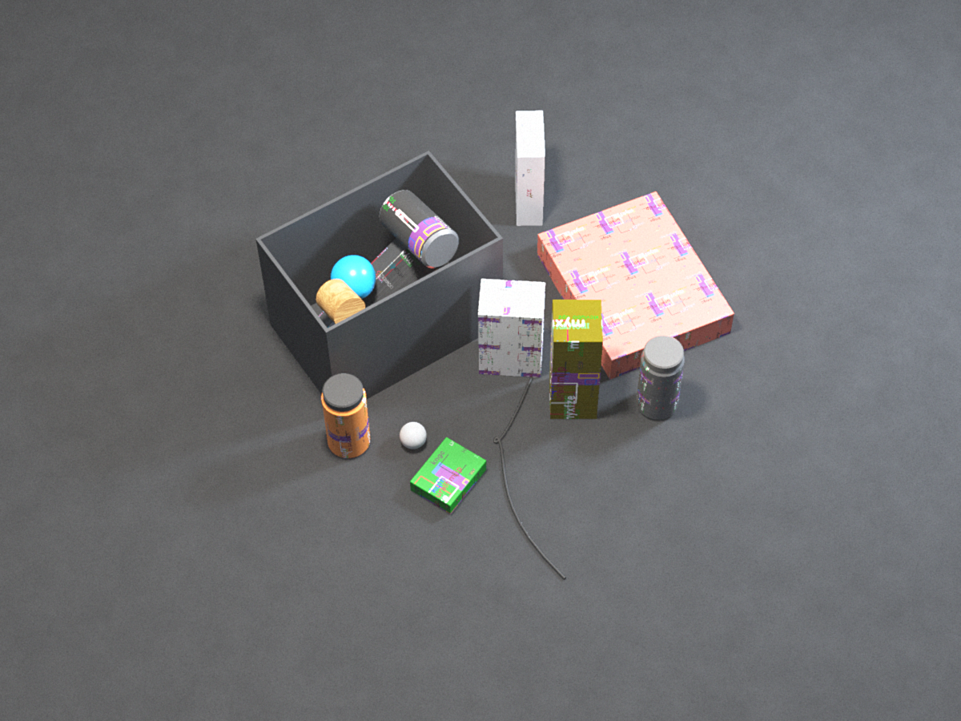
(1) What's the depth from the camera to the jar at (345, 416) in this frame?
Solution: About 2.72 meters from the camera.
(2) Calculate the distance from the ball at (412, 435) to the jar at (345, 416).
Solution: Just about 0.13 meters.
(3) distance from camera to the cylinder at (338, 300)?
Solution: It's roughly 2.74 meters from the lens.
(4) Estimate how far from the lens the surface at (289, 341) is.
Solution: I'd estimate 2.90 meters.
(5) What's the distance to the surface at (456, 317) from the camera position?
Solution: Roughly 2.86 meters from the viewpoint.
